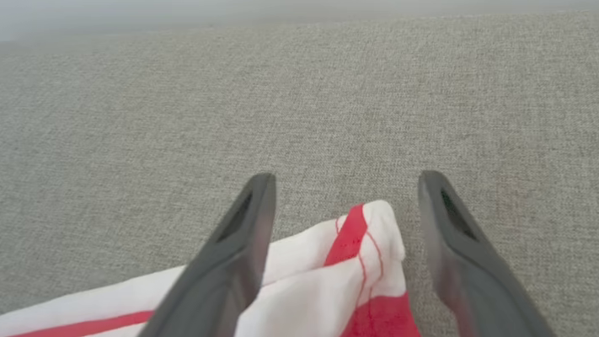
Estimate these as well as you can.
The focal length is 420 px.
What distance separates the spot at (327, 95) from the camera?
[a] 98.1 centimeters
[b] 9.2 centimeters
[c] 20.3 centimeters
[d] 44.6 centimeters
c
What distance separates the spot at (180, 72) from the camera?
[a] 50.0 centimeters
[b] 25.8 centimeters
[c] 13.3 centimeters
b
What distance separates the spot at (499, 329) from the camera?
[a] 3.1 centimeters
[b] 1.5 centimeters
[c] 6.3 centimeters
c
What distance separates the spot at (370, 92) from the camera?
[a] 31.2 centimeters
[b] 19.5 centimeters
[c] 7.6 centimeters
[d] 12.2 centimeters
b
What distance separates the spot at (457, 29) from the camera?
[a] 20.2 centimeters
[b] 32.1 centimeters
a
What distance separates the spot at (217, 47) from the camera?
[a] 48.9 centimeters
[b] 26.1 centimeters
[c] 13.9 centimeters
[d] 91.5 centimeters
b
